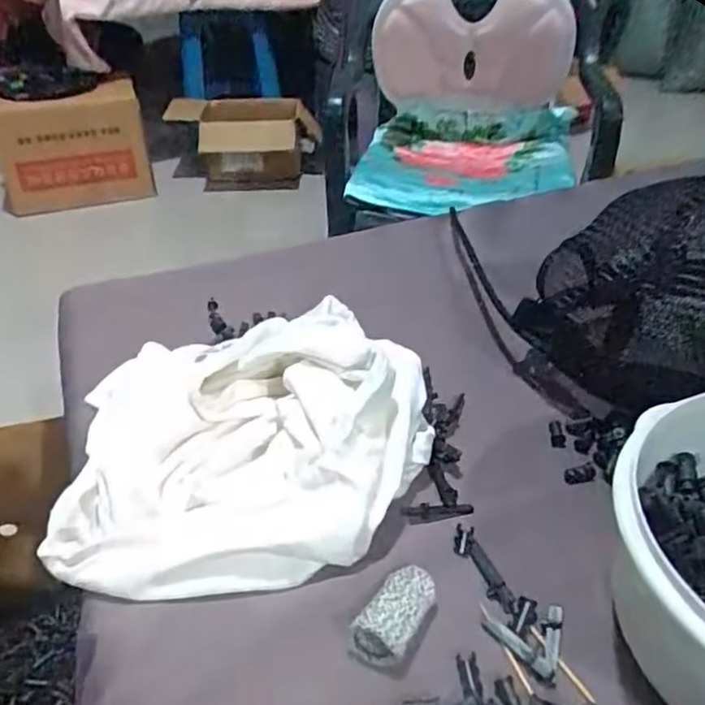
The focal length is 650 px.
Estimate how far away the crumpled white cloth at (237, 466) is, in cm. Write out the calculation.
Edges: (37, 548), (432, 448)
Actual size ≈ 23.2 cm
Apparent size = √((432 − 37)² + (548 − 448)²) = 407 px
Depth = focal length × actual size ÷ apparent size = 650 × 23.2 ÷ 407 = 37.1 cm
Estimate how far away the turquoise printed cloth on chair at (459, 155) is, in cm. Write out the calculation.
Edges: (346, 181), (575, 178)
Actual size ≈ 38.6 cm
Apparent size = √((575 − 346)² + (181 − 178)²) = 229 px
Depth = focal length × actual size ÷ apparent size = 650 × 38.6 ÷ 229 = 109.6 cm
